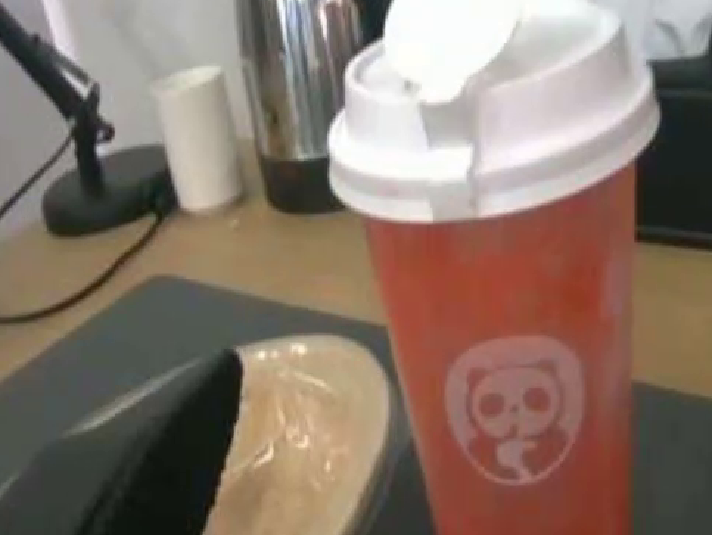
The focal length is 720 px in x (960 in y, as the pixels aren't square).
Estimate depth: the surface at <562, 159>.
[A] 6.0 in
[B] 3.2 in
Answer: [A]
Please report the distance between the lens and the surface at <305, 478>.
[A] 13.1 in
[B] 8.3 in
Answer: [A]
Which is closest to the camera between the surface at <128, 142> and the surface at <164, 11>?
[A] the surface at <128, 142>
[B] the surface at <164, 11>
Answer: [B]
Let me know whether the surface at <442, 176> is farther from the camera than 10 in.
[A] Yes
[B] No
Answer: [B]
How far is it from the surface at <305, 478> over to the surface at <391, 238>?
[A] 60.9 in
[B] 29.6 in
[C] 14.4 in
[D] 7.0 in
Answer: [D]
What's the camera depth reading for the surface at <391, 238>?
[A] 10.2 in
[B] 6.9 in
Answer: [B]
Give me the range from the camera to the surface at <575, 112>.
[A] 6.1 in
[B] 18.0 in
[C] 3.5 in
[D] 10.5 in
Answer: [A]
